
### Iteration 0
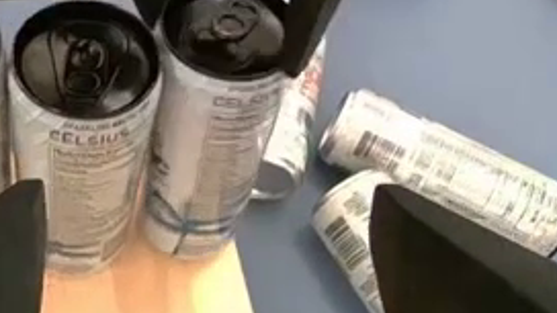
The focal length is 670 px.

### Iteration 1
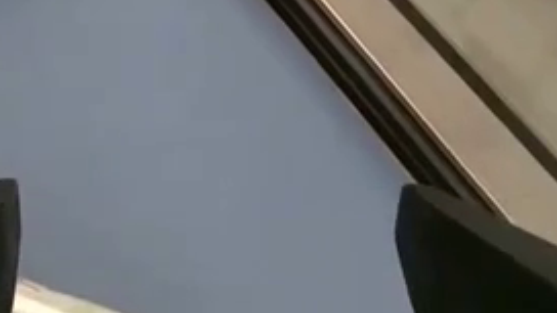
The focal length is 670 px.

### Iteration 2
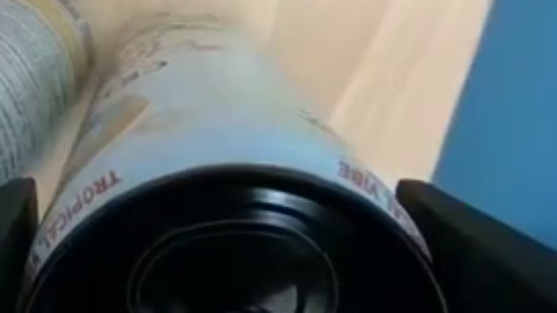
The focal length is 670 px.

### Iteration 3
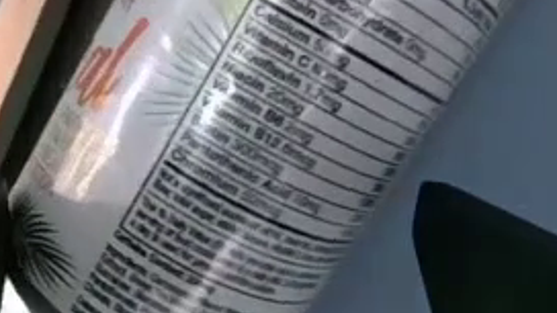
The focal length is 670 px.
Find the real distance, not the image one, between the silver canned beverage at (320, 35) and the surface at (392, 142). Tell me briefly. 1.8 cm or so.
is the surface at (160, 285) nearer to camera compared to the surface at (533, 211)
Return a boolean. true
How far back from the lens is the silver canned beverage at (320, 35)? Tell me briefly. It's about 8.2 cm away.
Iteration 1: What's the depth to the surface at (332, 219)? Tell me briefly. That's 38.3 cm.
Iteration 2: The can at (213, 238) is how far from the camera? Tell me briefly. Roughly 7.8 cm from the viewpoint.
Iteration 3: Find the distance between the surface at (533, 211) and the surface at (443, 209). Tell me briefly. Just about 2.9 cm.
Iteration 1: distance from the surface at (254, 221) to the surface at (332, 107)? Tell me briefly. I'd say 10.2 cm.
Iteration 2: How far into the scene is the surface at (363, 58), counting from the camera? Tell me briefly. 22.8 cm or so.
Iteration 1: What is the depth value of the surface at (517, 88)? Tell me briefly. About 211.9 cm.
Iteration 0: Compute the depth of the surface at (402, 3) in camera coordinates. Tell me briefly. Close to 59.0 cm.
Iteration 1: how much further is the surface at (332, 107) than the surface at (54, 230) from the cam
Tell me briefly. Approximately 12.3 cm.
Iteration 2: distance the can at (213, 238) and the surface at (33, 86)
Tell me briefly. Estimated: 7.5 cm.
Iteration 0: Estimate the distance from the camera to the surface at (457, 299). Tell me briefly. Roughly 8.8 cm from the viewpoint.
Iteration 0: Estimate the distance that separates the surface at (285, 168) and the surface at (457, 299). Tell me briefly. 32.3 cm or so.
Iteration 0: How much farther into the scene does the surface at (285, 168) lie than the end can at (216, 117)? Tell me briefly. by 15.7 cm
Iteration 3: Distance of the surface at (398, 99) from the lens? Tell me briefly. 8.8 cm or so.
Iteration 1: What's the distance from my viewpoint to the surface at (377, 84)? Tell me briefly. That's 43.5 cm.
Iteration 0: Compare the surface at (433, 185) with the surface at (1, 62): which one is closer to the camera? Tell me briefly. The surface at (1, 62) is nearer the lens.
